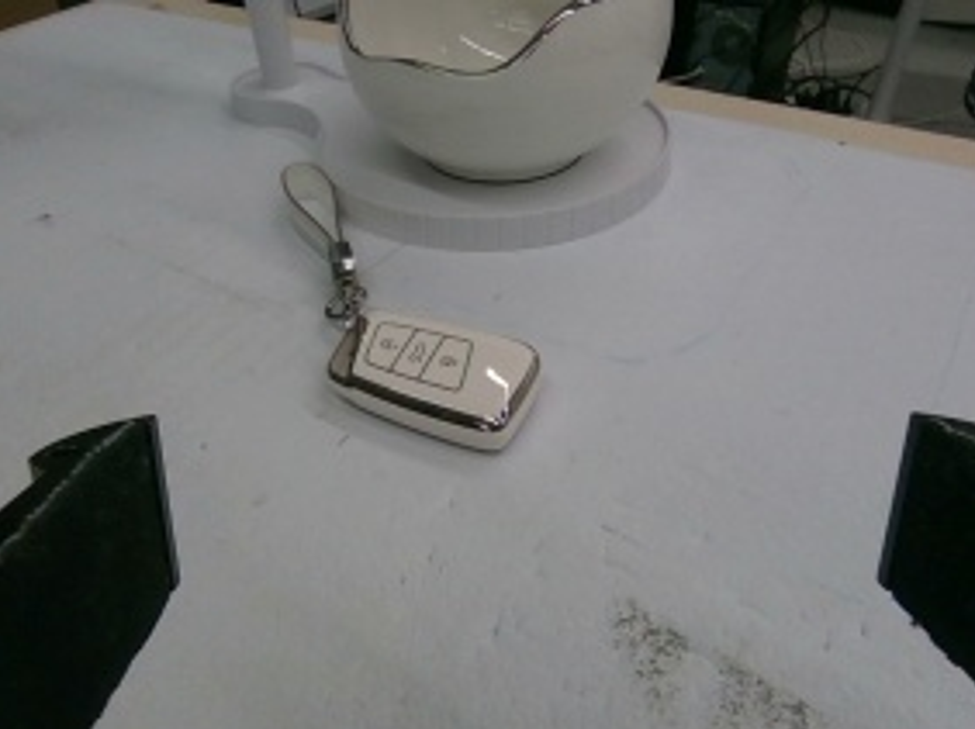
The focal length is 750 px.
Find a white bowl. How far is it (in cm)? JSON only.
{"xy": [499, 81], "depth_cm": 26.2}
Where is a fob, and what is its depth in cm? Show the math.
Pixel: (426, 371)
Endpoints: (340, 343), (530, 407)
Apparent span = sqrt((530 - 340)^2 + (407 - 343)^2) = 200 px
Real span ≈ 6.5 cm
Distance from the camera = focal length * real span / apparent span = 750 * 6.5 / 200 = 24.4 cm
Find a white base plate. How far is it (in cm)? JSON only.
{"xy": [423, 209], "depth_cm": 30.7}
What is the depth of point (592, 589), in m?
0.188
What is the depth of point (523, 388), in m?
0.224
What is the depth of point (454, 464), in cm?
22.1
